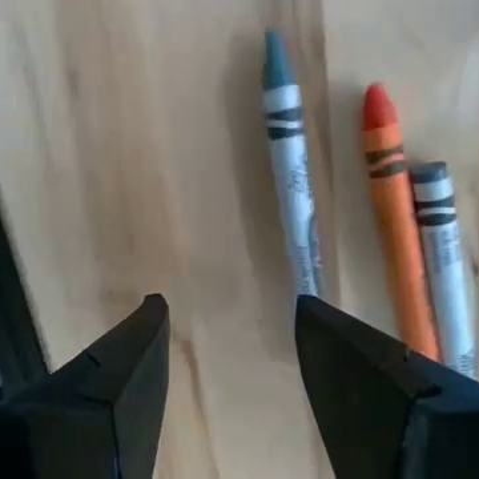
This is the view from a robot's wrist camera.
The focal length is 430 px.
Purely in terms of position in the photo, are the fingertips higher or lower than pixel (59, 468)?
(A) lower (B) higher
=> B
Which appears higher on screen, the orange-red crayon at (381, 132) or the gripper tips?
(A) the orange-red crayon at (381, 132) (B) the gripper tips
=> A
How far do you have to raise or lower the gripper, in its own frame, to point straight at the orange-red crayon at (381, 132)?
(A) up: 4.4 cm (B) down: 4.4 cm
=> A
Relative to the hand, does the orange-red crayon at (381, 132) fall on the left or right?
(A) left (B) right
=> B
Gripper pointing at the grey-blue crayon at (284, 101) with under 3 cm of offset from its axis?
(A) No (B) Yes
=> A
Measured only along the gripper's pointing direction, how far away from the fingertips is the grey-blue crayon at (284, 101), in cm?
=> 0.8 cm
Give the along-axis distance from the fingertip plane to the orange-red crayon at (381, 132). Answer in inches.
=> 0.2 in
